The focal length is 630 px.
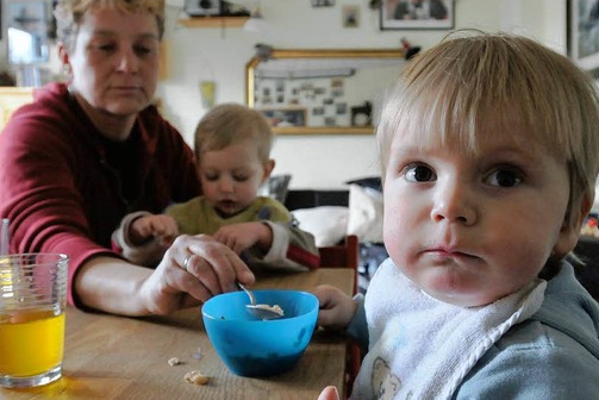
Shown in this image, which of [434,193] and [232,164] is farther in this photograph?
[232,164]

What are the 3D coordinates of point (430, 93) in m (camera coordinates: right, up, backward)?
(0.14, 0.12, -0.70)

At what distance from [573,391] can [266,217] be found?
114cm

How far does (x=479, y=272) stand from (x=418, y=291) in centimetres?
19

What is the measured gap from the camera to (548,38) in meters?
4.43

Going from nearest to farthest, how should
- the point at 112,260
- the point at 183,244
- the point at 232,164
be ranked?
the point at 183,244
the point at 112,260
the point at 232,164

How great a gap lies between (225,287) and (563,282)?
1.49ft

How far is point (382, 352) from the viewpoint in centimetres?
81

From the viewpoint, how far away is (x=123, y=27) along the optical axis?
156cm

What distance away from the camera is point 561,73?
2.26ft

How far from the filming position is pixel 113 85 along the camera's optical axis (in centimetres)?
158

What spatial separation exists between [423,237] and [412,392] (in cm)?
18

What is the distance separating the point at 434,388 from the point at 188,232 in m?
1.06

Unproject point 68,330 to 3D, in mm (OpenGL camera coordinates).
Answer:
(-351, -198, -958)

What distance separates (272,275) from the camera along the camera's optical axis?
136 cm

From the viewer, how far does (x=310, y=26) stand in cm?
527

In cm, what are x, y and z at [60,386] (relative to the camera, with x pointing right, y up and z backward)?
(-28, -21, -72)

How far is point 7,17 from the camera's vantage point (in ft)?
18.5

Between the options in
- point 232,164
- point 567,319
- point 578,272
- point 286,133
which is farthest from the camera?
point 286,133

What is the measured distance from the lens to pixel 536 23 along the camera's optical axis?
460 centimetres

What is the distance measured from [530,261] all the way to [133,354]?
0.52m

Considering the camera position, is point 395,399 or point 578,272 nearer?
point 395,399
